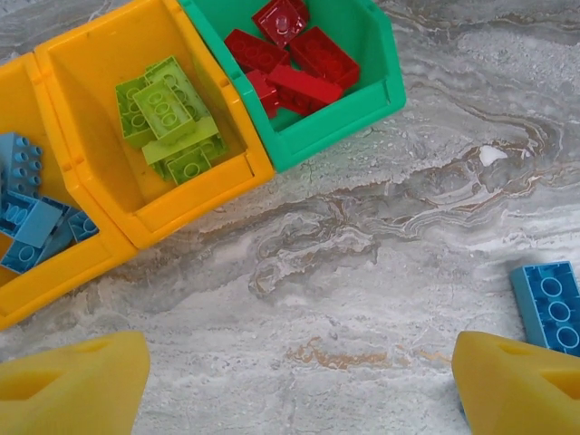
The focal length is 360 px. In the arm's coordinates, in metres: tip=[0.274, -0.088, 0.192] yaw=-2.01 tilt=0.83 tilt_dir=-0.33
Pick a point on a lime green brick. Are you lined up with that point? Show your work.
Lime green brick: at (138, 133)
Going straight down, the gripper lands at: (328, 356)
Offset right in the image ~ -0.157 m
Offset up in the image ~ 0.178 m
Image right, in the arm's axes = (cos(yaw), sin(yaw)) = (cos(-2.01), sin(-2.01)) = (-0.425, -0.905)
Image up, in the arm's axes = (-sin(yaw), cos(yaw)) = (0.905, -0.425)
Move = offset right * image right + offset up * image up = -0.157 * (-0.425, -0.905) + 0.178 * (0.905, -0.425) = (0.228, 0.066) m
Target = tip + move = (0.274, -0.088) + (0.228, 0.066) = (0.502, -0.022) m
Distance to move = sqrt(0.228**2 + 0.066**2) = 0.237 m
Lined up (within 0.02 m)? 0.237 >= 0.02, so no
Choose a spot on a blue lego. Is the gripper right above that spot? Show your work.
Blue lego: at (545, 287)
Going straight down, the gripper lands at: (328, 356)
Offset right in the image ~ 0.151 m
Offset up in the image ~ 0.043 m
Image right, in the arm's axes = (cos(yaw), sin(yaw)) = (cos(-2.01), sin(-2.01)) = (-0.425, -0.905)
Image up, in the arm's axes = (-sin(yaw), cos(yaw)) = (0.905, -0.425)
Move = offset right * image right + offset up * image up = 0.151 * (-0.425, -0.905) + 0.043 * (0.905, -0.425) = (-0.025, -0.155) m
Target = tip + move = (0.274, -0.088) + (-0.025, -0.155) = (0.249, -0.243) m
Distance to move = sqrt((-0.025)**2 + (-0.155)**2) = 0.157 m
Lined up (within 0.02 m)? 0.157 >= 0.02, so no
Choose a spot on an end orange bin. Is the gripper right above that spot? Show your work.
End orange bin: at (110, 50)
Going straight down, the gripper lands at: (328, 356)
Offset right in the image ~ -0.176 m
Offset up in the image ~ 0.243 m
Image right, in the arm's axes = (cos(yaw), sin(yaw)) = (cos(-2.01), sin(-2.01)) = (-0.425, -0.905)
Image up, in the arm's axes = (-sin(yaw), cos(yaw)) = (0.905, -0.425)
Move = offset right * image right + offset up * image up = -0.176 * (-0.425, -0.905) + 0.243 * (0.905, -0.425) = (0.295, 0.056) m
Target = tip + move = (0.274, -0.088) + (0.295, 0.056) = (0.569, -0.032) m
Distance to move = sqrt(0.295**2 + 0.056**2) = 0.300 m
Lined up (within 0.02 m)? 0.300 >= 0.02, so no
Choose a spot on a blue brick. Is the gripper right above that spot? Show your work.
Blue brick: at (83, 228)
Going straight down, the gripper lands at: (328, 356)
Offset right in the image ~ -0.191 m
Offset up in the image ~ 0.094 m
Image right, in the arm's axes = (cos(yaw), sin(yaw)) = (cos(-2.01), sin(-2.01)) = (-0.425, -0.905)
Image up, in the arm's axes = (-sin(yaw), cos(yaw)) = (0.905, -0.425)
Move = offset right * image right + offset up * image up = -0.191 * (-0.425, -0.905) + 0.094 * (0.905, -0.425) = (0.166, 0.133) m
Target = tip + move = (0.274, -0.088) + (0.166, 0.133) = (0.440, 0.045) m
Distance to move = sqrt(0.166**2 + 0.133**2) = 0.213 m
Lined up (within 0.02 m)? 0.213 >= 0.02, so no
